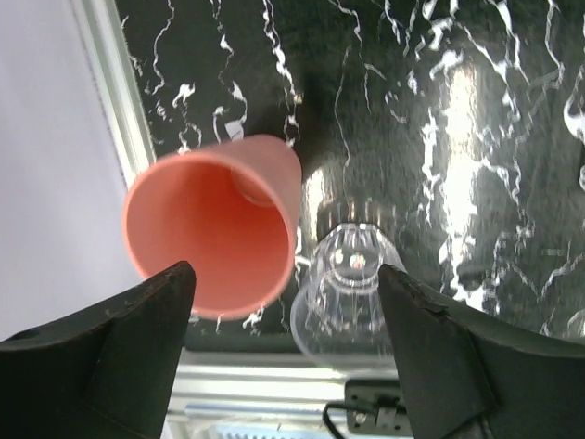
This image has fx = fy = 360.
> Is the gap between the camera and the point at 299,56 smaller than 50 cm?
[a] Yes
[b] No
[a]
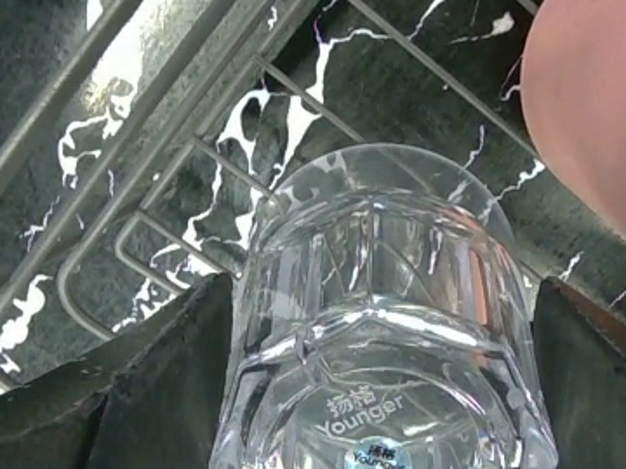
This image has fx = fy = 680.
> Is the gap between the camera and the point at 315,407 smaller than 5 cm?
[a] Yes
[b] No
[b]
